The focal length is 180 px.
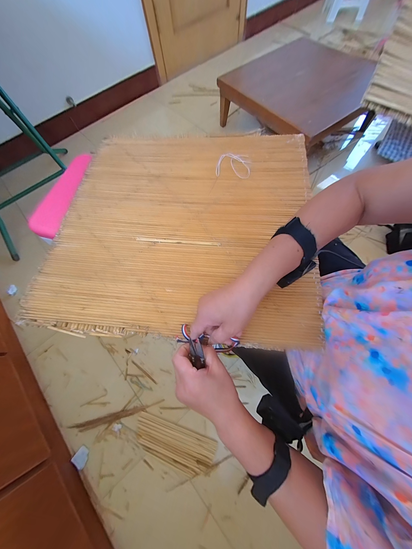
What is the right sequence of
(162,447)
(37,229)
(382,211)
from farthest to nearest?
1. (162,447)
2. (37,229)
3. (382,211)

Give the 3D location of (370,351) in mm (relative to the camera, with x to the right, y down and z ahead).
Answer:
(197, 93, 220)

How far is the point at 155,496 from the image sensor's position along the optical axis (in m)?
0.561

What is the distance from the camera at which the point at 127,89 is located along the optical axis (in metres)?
1.260

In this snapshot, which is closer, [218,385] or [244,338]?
[218,385]

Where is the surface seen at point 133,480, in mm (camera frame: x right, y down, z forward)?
(-227, 650, 579)

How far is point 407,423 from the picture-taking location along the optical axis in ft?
0.543

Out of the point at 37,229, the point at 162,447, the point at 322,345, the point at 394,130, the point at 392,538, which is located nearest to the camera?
the point at 392,538

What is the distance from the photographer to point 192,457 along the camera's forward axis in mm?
578

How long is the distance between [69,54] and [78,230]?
1352 mm

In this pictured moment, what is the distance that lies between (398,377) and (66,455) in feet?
2.934

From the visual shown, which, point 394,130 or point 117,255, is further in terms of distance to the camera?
point 394,130

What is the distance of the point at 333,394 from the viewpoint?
0.235 meters

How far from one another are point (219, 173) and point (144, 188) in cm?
18.1

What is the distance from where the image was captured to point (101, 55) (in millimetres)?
1077

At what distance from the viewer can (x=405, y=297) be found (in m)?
0.204

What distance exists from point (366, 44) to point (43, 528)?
10.598ft

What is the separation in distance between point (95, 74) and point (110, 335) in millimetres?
1632

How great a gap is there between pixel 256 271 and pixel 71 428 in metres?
0.849

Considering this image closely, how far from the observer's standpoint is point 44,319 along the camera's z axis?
1.079 ft

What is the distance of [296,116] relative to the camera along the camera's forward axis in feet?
3.419

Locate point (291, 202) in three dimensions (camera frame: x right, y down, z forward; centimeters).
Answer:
(18.9, -15.9, 40.4)

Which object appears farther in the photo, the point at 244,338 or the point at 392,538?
the point at 244,338
